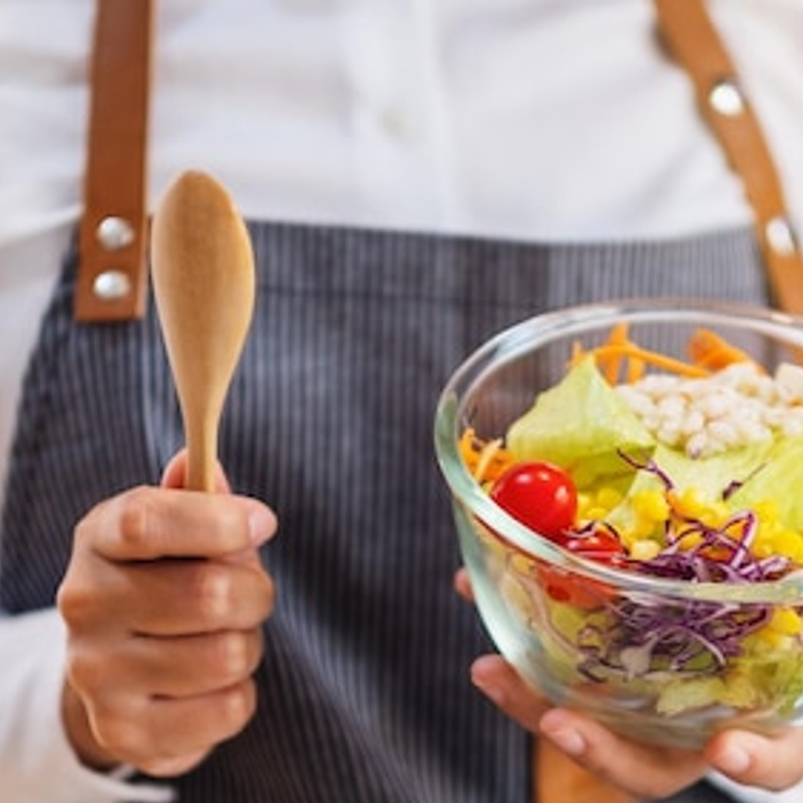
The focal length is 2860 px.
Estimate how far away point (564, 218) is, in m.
1.24
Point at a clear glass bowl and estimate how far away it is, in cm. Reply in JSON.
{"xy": [755, 615], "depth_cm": 94.9}
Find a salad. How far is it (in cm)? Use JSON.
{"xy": [695, 521], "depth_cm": 95.1}
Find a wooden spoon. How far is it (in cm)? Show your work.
Position in the image: (201, 304)
Opposite edges: (198, 172), (204, 490)
Size in pixels = √((204 - 198)² + (490 - 172)²) = 318 px
Physical size ≈ 10.1 cm
Depth = focal length × physical size / size in pixels = 2860 × 10.1 / 318 = 90.8 cm
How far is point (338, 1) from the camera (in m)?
1.20
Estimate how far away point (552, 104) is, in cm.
124.1
